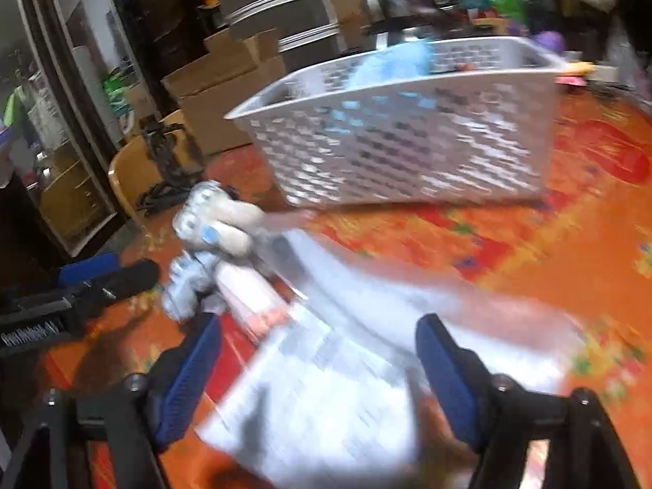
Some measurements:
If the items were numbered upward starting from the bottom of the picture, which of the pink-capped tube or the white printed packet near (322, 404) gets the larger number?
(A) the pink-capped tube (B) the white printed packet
(A) the pink-capped tube

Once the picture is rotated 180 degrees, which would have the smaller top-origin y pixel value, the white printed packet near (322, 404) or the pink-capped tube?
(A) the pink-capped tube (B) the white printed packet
(B) the white printed packet

